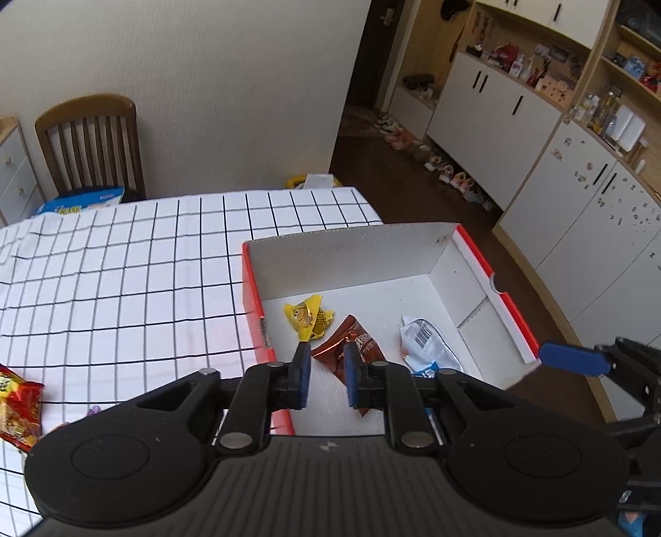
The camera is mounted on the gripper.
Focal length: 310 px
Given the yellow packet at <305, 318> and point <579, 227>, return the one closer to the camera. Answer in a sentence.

Between the yellow packet at <305, 318> and point <579, 227>, the one that comes first in depth is the yellow packet at <305, 318>.

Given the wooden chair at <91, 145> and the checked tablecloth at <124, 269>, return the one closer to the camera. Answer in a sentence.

Between the wooden chair at <91, 145> and the checked tablecloth at <124, 269>, the one that comes first in depth is the checked tablecloth.

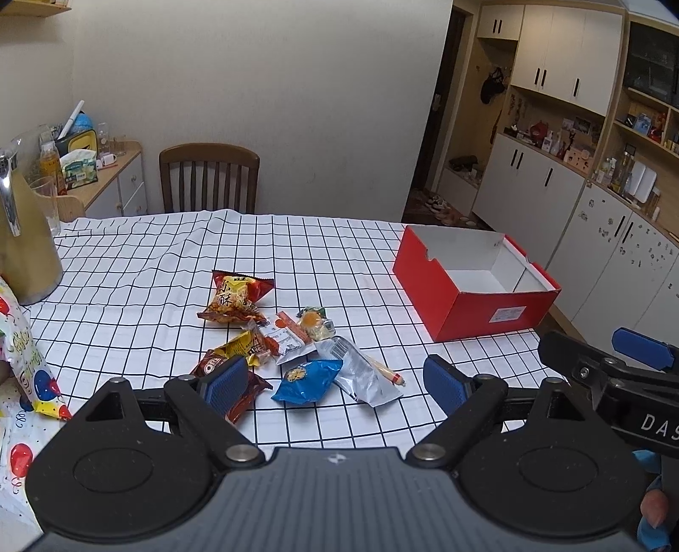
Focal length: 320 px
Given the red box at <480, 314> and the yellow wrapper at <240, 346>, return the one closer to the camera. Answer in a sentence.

Between the red box at <480, 314> and the yellow wrapper at <240, 346>, the one that comes first in depth is the yellow wrapper.

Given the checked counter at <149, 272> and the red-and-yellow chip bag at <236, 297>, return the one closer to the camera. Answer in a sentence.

Between the checked counter at <149, 272> and the red-and-yellow chip bag at <236, 297>, the one that comes first in depth is the red-and-yellow chip bag.

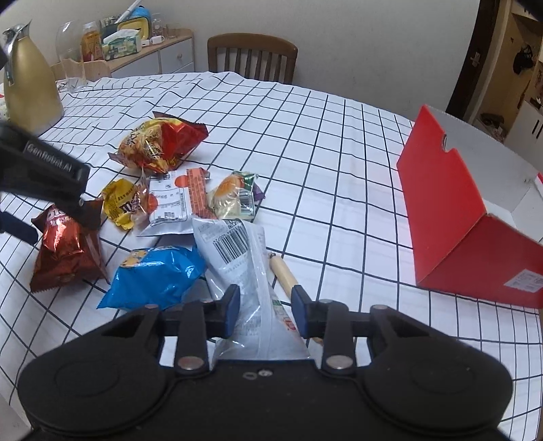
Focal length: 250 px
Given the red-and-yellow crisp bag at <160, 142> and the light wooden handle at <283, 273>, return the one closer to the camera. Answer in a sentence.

Between the red-and-yellow crisp bag at <160, 142> and the light wooden handle at <283, 273>, the one that comes first in depth is the light wooden handle.

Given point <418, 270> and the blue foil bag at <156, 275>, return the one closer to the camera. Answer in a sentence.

Between point <418, 270> and the blue foil bag at <156, 275>, the one that comes first in depth is the blue foil bag at <156, 275>.

